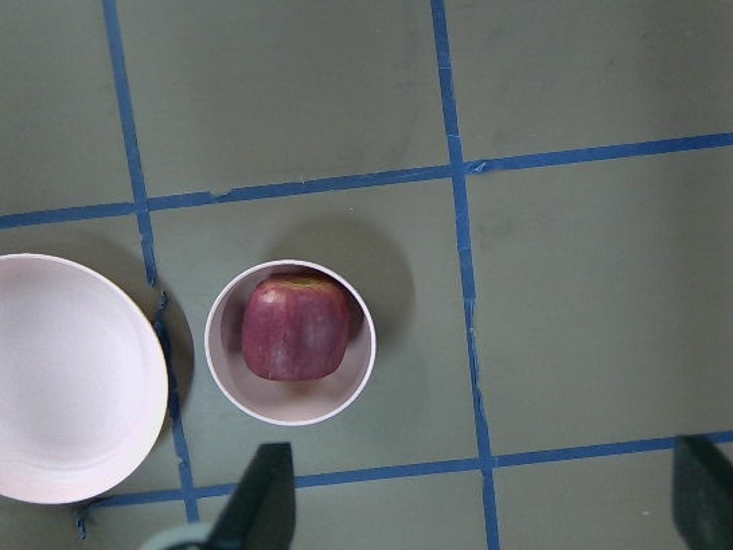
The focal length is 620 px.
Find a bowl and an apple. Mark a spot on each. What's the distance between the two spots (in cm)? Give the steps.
Bowl: at (312, 401), depth ≈ 46.7 cm
Apple: at (297, 313), depth ≈ 43.2 cm
Gap across the image ≈ 7.0 cm
Depth gap = 46.7 − 43.2 = 3.5 cm
Distance = √(gap across the image² + depth gap²) = √(7.0² + 3.5²) = 7.8 cm
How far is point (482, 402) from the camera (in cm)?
50.5
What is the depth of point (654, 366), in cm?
50.0
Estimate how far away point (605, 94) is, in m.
0.474
